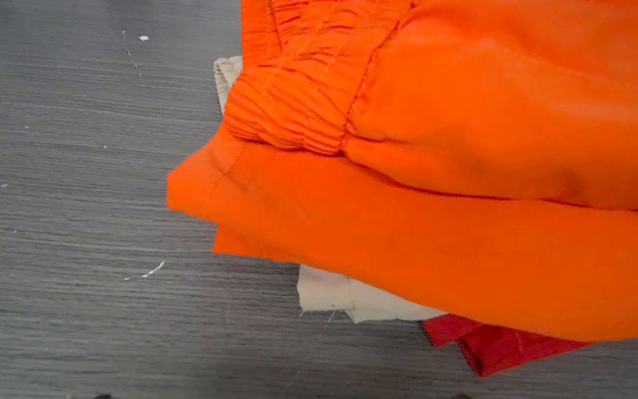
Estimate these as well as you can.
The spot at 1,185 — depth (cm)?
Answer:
Its depth is about 16.8 centimetres.
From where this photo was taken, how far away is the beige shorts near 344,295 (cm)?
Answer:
Around 12.9 centimetres.
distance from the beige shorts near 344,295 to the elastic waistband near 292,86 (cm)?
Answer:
7.6 centimetres or so.
